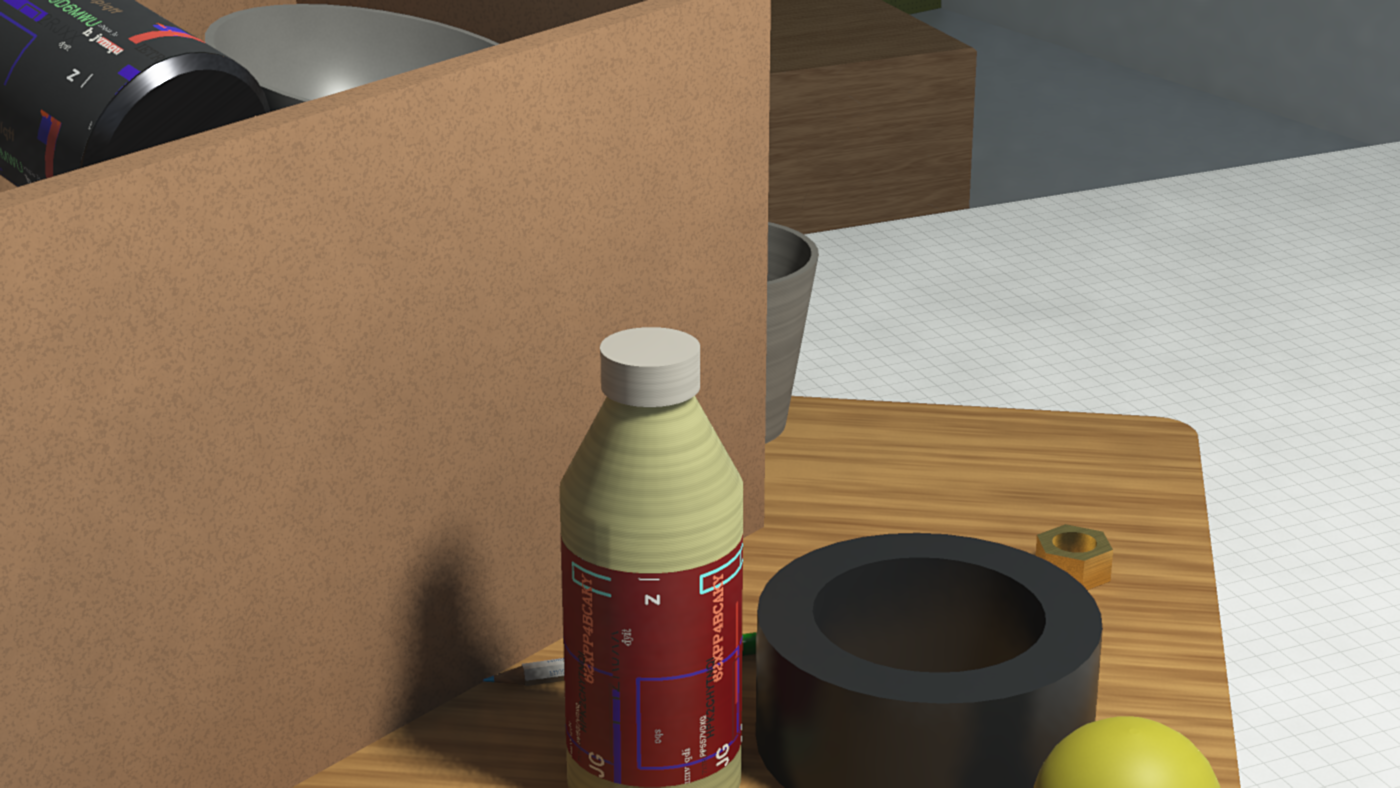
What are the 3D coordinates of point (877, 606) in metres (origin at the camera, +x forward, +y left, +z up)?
(0.821, -0.061, -0.073)

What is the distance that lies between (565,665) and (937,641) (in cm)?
14.5

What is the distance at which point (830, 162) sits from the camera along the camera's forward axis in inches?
120.64

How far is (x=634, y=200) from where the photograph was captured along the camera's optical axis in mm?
826

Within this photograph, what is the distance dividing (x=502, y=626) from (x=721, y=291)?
0.148 metres

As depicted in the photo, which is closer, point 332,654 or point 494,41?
point 332,654

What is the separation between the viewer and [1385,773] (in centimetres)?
78.2

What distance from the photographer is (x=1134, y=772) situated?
688 mm

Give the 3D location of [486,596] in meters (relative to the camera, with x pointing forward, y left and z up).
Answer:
(0.823, 0.073, -0.070)

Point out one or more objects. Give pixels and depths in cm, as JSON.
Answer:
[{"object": "nut", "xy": [1078, 553], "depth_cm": 89.1}, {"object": "bottle", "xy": [652, 579], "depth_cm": 71.7}]

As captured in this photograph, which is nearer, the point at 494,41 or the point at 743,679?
the point at 743,679

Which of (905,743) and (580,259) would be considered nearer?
(905,743)

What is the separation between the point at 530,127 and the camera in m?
0.776

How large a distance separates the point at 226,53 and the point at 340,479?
7.78 inches

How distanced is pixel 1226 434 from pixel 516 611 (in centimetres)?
34.6

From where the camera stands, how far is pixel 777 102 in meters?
3.000

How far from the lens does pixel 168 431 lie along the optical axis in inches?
27.31

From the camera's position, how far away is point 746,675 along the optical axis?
838 mm
